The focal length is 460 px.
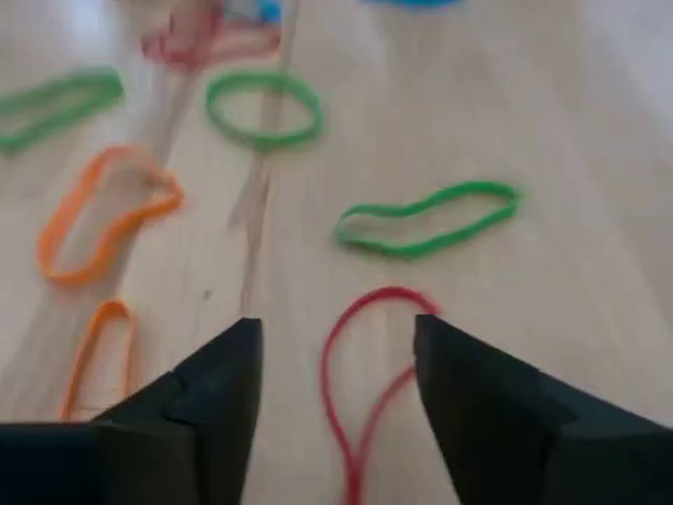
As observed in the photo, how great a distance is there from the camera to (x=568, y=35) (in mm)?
296

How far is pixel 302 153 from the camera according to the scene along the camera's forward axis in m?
0.209

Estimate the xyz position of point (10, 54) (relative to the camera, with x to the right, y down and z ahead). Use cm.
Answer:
(-19.3, -11.7, 25.0)

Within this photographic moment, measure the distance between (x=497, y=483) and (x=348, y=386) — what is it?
0.242 feet

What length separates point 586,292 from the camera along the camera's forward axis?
0.173 meters

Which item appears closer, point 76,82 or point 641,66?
point 76,82

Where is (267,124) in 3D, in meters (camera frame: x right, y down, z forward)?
(-0.034, -0.063, 0.221)

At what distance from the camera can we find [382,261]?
17.4 cm

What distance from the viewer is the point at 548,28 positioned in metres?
0.300

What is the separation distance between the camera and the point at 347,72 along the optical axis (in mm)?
254

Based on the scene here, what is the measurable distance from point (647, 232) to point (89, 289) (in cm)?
21.7

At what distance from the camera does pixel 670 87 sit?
0.264 meters

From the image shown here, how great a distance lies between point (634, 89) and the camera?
26.1cm

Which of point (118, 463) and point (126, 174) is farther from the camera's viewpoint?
point (126, 174)

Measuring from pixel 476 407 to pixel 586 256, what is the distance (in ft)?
0.429

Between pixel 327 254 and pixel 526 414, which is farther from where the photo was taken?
pixel 327 254

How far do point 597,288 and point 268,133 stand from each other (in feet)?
0.496
